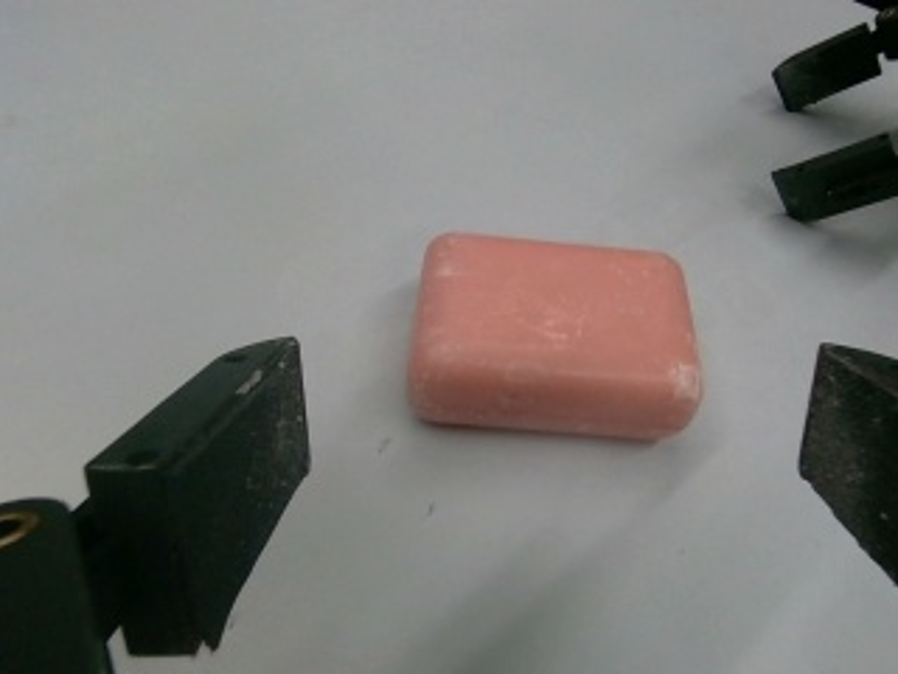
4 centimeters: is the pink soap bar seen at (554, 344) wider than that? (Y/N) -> Y.
